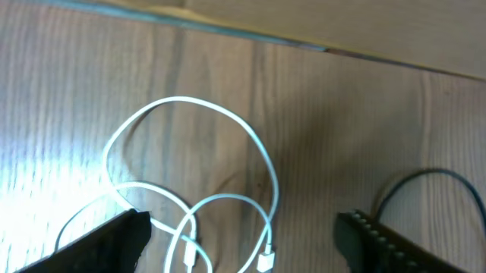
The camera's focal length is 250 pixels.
how far the cardboard box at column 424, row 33 from gripper fingers Answer: 235 mm
